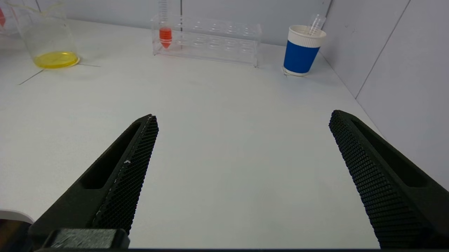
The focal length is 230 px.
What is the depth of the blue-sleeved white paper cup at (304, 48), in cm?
47.6
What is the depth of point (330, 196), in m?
0.261
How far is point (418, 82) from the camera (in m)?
0.307
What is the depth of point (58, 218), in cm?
6.4
